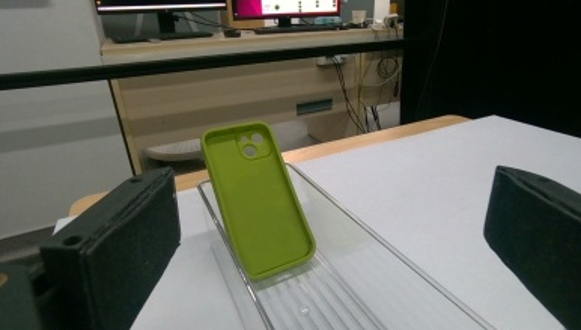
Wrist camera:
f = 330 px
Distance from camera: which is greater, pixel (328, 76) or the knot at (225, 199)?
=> Not in the image
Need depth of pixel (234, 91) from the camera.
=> 4.9 feet
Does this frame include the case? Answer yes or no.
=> Yes
